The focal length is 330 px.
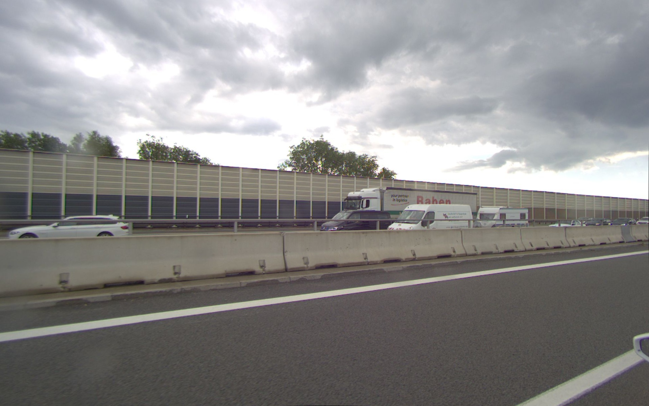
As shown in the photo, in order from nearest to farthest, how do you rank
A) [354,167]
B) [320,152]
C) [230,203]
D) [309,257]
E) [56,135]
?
[309,257]
[230,203]
[320,152]
[354,167]
[56,135]

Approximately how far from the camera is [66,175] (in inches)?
1039

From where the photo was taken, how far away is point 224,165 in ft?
107

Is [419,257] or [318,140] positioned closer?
[419,257]

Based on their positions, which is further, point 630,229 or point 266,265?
point 630,229

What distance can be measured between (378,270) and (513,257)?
5.08m

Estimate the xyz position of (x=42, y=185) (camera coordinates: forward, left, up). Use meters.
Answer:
(25.61, 21.94, 1.48)

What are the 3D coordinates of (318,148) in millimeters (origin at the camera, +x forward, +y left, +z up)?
(49066, 1285, 8133)

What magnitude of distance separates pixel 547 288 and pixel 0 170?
33727 mm

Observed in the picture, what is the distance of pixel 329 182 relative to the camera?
38870 millimetres

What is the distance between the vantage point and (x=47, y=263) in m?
5.30

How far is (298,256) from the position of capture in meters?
7.47

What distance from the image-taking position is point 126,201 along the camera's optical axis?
93.3 ft

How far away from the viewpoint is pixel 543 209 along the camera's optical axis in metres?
63.5

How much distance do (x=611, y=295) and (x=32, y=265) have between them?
32.0ft

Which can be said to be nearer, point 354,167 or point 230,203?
point 230,203

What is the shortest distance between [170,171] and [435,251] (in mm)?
27253

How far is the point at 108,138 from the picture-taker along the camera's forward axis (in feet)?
235

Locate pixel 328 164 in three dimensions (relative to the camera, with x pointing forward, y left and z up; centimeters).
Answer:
(4848, -22, 573)

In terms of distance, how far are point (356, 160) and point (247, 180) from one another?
23427 millimetres

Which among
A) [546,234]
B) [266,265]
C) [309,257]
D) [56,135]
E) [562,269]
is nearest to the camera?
[266,265]

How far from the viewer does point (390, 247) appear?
8.93 metres

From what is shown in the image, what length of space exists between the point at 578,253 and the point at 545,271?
5084 mm
